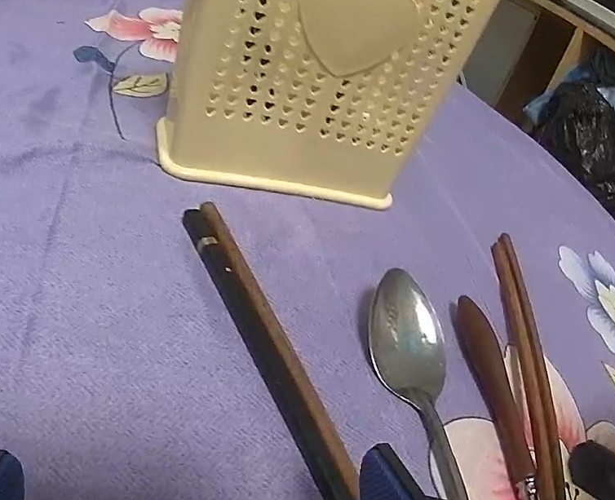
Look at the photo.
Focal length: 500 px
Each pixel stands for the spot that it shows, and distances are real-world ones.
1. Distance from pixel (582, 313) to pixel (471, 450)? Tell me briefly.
It's about 18.0 centimeters.
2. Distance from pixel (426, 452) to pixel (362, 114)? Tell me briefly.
It's about 15.5 centimeters.
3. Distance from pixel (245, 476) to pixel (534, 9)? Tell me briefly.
It's about 124.6 centimeters.
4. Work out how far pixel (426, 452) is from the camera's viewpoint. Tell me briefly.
It's 16.8 centimeters away.
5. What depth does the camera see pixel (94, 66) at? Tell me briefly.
It's 30.1 centimeters away.
